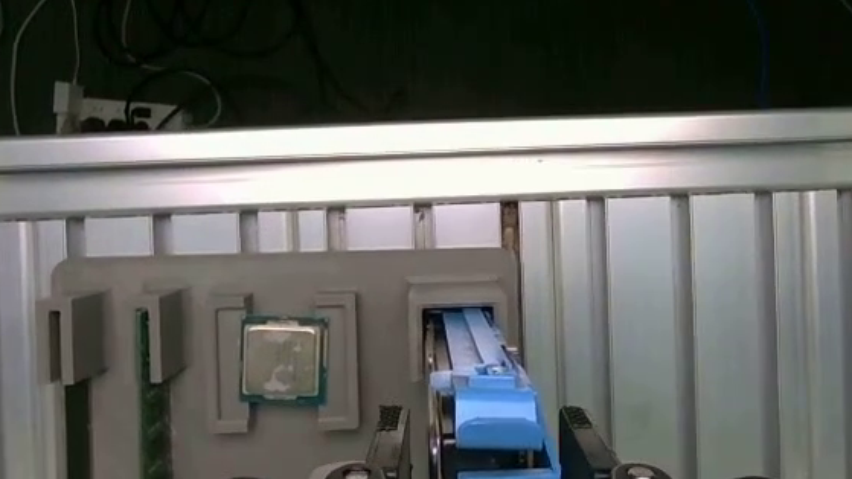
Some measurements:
[request] Give me the width of the CPU, please. Answer in inches.
[reply] 1.4 inches
[request] Could you estimate how far the CPU is from the camera, in inches?
[reply] 10.0 inches
[request] Which object lies further away from the lens, the disk or the grey holder?
[reply] the grey holder
[request] How far off is the ribbed table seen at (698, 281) from whoever took this picture, in inches?
[reply] 11.0 inches
